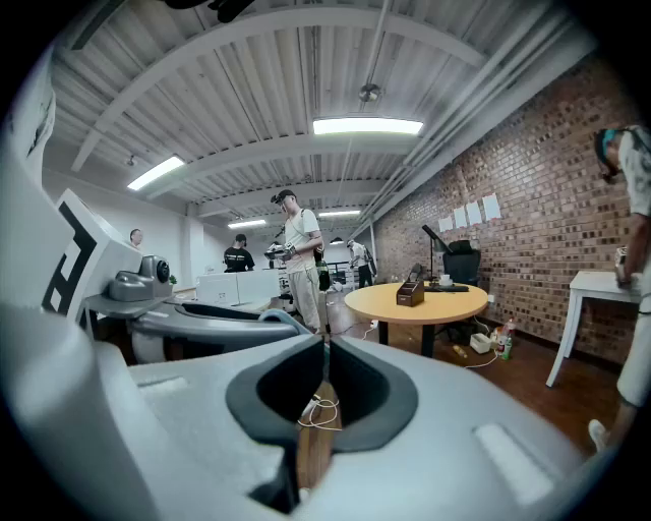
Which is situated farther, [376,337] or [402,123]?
[376,337]

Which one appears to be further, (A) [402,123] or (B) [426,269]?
(B) [426,269]

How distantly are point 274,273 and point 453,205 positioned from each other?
8.930 ft

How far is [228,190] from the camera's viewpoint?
10.898 ft

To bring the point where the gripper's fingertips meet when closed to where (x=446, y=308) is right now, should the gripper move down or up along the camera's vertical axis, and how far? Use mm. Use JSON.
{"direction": "down", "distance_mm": 197}

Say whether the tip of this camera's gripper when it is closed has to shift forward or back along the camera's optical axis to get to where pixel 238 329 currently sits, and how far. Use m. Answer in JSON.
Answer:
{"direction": "back", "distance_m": 0.024}

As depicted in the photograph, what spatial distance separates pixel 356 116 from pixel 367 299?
1734mm

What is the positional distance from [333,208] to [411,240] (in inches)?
104.09

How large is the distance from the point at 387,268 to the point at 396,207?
2.01 meters

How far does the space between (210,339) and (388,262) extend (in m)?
5.13

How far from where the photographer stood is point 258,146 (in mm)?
1967

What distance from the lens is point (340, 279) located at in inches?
207.66

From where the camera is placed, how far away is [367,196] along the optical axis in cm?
465.3

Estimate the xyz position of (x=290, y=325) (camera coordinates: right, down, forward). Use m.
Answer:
(-0.029, 0.052, 0.113)

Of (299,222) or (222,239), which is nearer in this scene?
(299,222)

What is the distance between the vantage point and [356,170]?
319.1 cm

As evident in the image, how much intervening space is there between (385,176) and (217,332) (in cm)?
431.0

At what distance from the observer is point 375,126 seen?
4.321 ft

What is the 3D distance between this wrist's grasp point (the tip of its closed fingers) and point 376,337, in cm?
214.6

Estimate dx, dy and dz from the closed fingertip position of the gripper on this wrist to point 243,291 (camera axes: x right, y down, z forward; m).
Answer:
(-0.659, 0.211, 1.019)

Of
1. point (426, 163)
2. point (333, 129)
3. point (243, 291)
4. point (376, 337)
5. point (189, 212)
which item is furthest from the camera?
point (189, 212)

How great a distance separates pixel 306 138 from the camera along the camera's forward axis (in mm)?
1966

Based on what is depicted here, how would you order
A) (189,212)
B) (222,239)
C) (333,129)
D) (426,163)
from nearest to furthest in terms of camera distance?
1. (333,129)
2. (426,163)
3. (189,212)
4. (222,239)

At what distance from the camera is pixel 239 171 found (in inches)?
105.56

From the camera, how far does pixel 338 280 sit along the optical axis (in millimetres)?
5301

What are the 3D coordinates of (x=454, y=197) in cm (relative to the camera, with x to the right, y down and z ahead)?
(198.1, -94.4, 190.0)

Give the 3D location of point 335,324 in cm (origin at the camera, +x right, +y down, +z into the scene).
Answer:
(14.1, 113.3, 252.6)
